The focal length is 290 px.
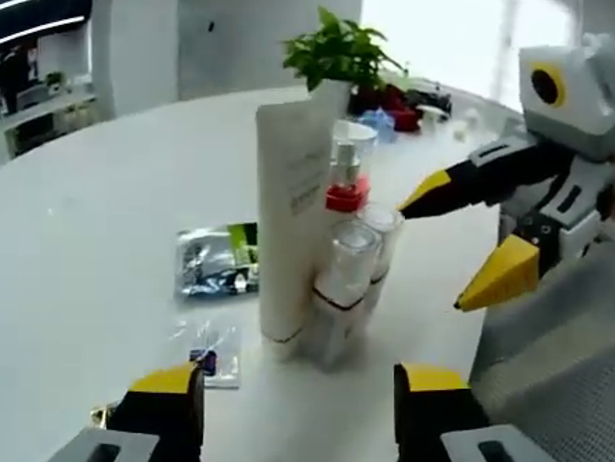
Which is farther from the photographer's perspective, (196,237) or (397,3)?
(397,3)

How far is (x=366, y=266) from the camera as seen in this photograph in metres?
0.156

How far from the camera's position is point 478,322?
26.2 centimetres

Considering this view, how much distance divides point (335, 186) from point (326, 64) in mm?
759

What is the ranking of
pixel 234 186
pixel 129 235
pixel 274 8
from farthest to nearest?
pixel 274 8 → pixel 234 186 → pixel 129 235

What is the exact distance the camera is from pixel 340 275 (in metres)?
0.157

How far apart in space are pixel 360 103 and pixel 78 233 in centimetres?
92.4

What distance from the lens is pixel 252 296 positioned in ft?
0.878

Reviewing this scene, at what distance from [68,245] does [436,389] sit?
0.410 meters

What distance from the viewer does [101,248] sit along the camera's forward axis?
0.293 m

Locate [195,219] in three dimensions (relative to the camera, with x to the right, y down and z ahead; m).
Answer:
(-0.144, -0.016, 0.360)

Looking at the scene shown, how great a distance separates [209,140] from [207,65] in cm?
267.6

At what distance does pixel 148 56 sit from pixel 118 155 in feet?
7.349

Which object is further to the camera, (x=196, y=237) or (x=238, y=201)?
(x=238, y=201)

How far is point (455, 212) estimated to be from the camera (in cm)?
45.8

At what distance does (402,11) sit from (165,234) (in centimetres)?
231.2

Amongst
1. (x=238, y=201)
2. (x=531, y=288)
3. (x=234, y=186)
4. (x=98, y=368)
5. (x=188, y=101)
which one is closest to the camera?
(x=531, y=288)

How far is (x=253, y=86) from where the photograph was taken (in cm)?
257.0

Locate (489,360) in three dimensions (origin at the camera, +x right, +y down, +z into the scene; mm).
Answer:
(181, 123, 226)

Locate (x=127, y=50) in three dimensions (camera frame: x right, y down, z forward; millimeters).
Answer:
(-1483, -1558, 1783)

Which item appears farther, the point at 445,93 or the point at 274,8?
the point at 274,8

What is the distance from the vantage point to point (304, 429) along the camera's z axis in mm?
170

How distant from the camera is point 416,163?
0.635m
